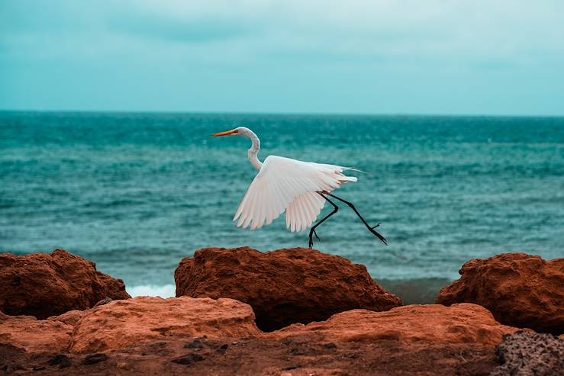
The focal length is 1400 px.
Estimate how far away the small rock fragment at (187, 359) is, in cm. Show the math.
Edges: (173, 363), (202, 356)
Actual span ≈ 15.7 cm
Span in the image = √((202 - 173)² + (363 - 356)²) = 30 px
Distance = focal length × actual span / span in the image = 1400 × 15.7 / 30 = 732.7 cm
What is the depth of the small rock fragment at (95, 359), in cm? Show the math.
Edges: (82, 362), (107, 356)
Actual span ≈ 13.6 cm
Span in the image = √((107 - 82)² + (362 - 356)²) = 26 px
Distance = focal length × actual span / span in the image = 1400 × 13.6 / 26 = 732.3 cm
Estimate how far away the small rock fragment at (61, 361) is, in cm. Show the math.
Edges: (48, 363), (71, 359)
Actual span ≈ 13.1 cm
Span in the image = √((71 - 48)² + (363 - 359)²) = 23 px
Distance = focal length × actual span / span in the image = 1400 × 13.1 / 23 = 797.4 cm
